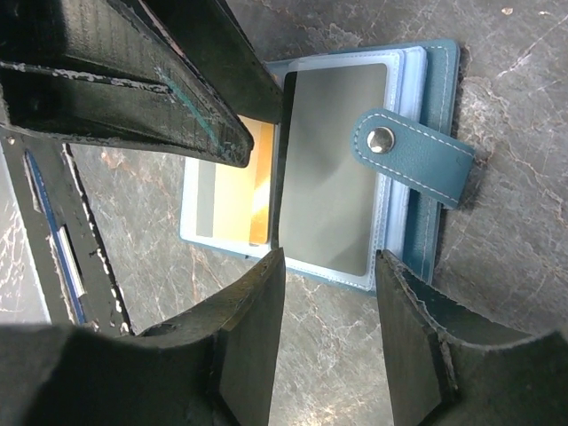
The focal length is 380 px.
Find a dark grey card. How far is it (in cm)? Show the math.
Position in the image: (328, 182)
Edge pixels: (321, 266), (341, 67)
Span in the image = √((341 − 321)² + (266 − 67)²) = 200 px
Physical span ≈ 8.5 cm
Distance = focal length × physical span ÷ span in the image = 380 × 8.5 ÷ 200 = 16.1 cm
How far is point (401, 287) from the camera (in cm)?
10.1
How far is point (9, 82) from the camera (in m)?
0.12
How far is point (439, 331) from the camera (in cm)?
7.1
